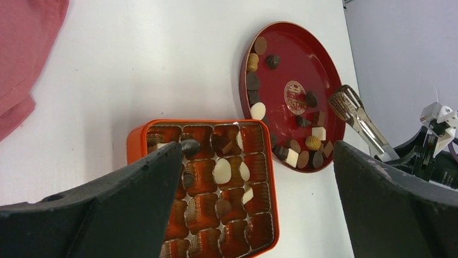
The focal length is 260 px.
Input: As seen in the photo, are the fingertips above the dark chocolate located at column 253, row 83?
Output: no
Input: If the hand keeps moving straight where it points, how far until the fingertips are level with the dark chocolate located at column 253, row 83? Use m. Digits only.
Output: 0.239
